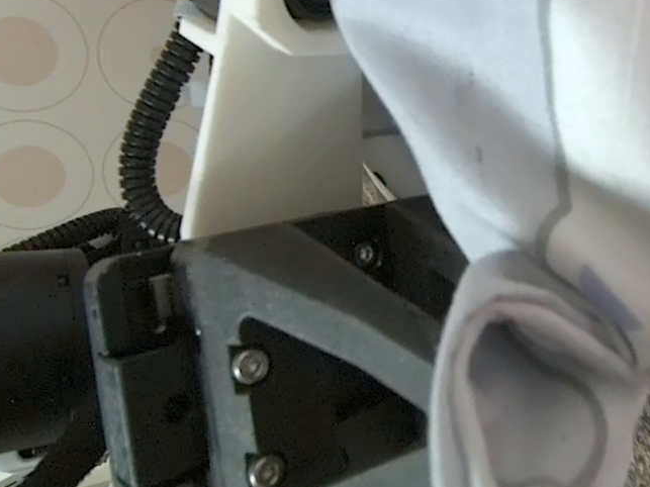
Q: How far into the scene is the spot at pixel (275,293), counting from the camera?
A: 5.6 inches.
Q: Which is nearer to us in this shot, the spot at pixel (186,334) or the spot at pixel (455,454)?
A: The spot at pixel (455,454).
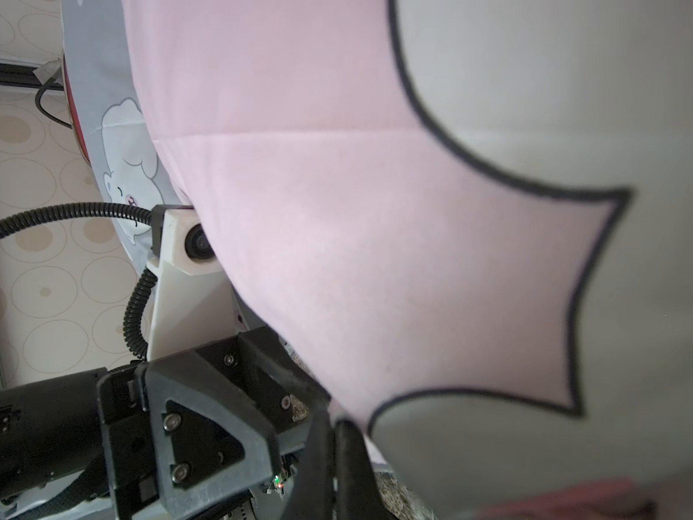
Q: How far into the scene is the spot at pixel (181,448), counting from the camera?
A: 5.3 inches.
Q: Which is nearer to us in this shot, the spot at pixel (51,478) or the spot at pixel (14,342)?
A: The spot at pixel (51,478).
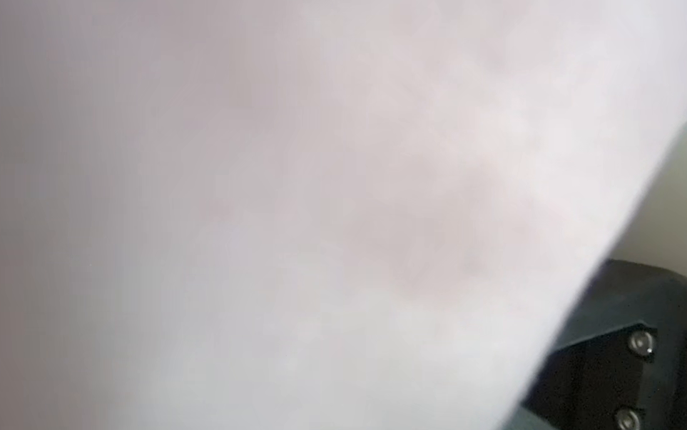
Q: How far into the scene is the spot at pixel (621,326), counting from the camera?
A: 5.0 inches.
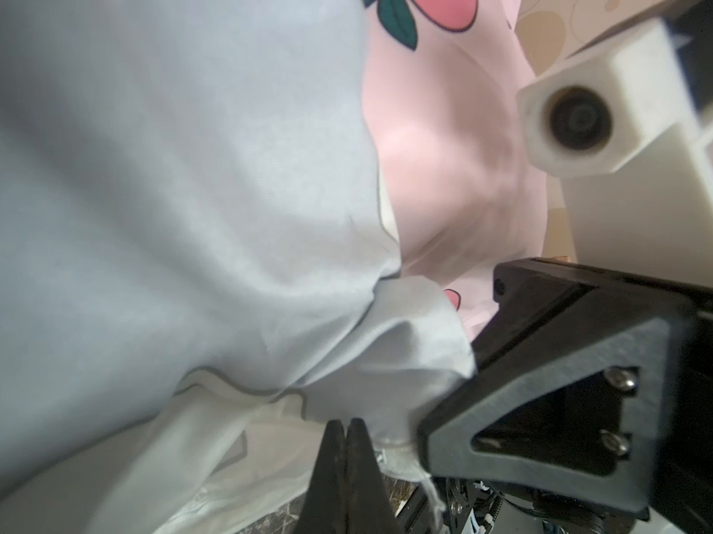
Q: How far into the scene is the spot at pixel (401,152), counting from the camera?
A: 4.2 inches.
